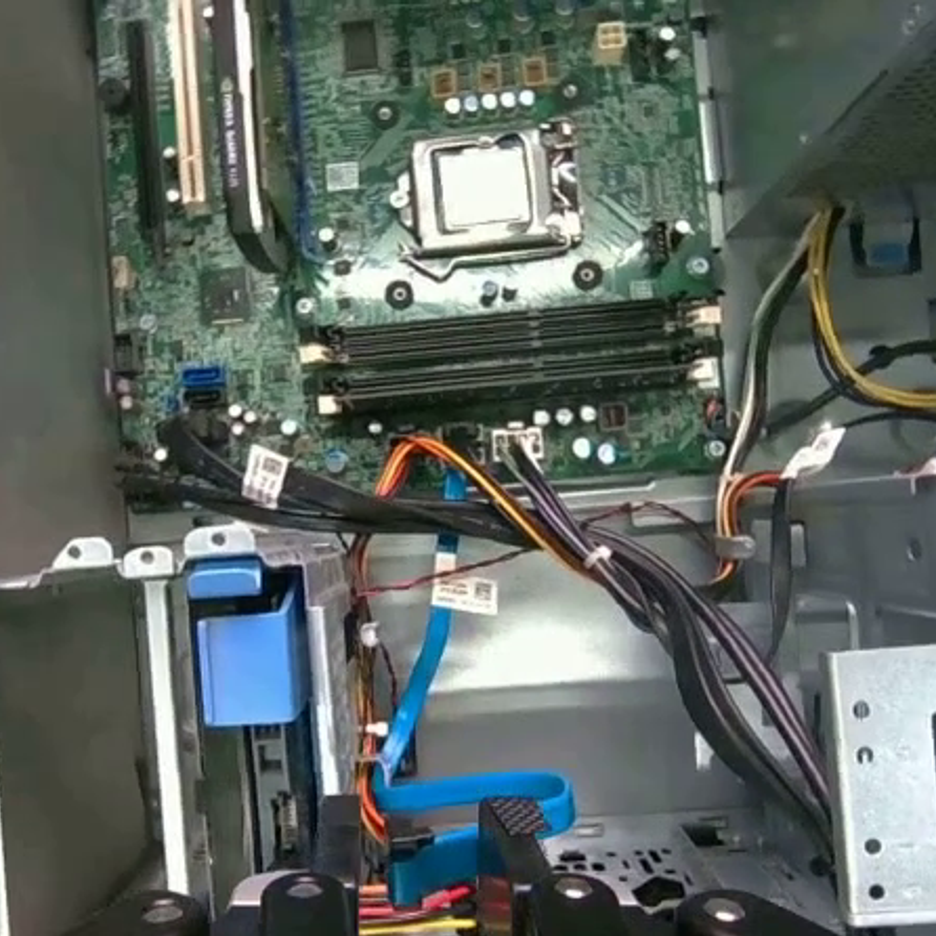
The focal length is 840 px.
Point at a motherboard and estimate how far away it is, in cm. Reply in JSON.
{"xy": [401, 215], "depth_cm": 33.8}
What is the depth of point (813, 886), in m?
0.285
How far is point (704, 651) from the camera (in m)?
0.243
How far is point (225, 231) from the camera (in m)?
0.346
